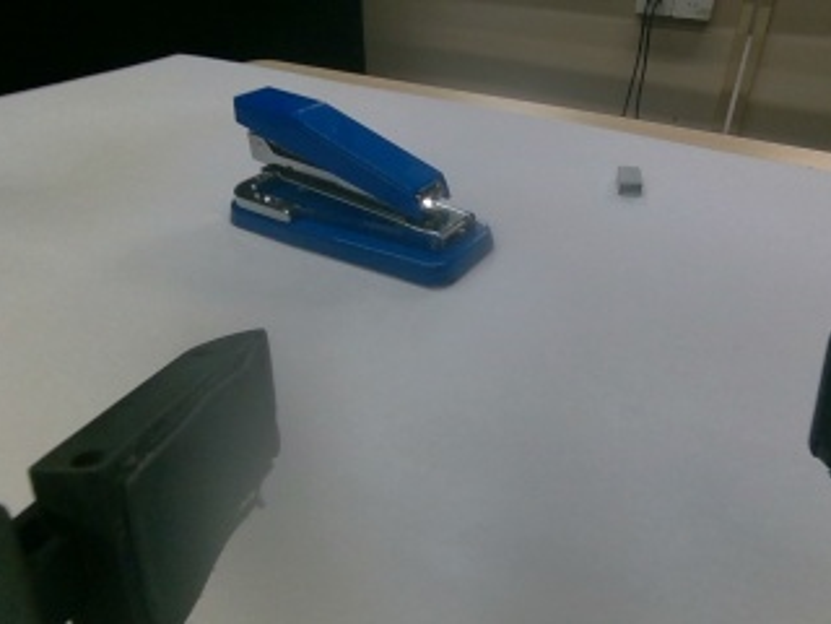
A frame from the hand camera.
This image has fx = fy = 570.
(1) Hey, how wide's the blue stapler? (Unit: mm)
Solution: 58 mm
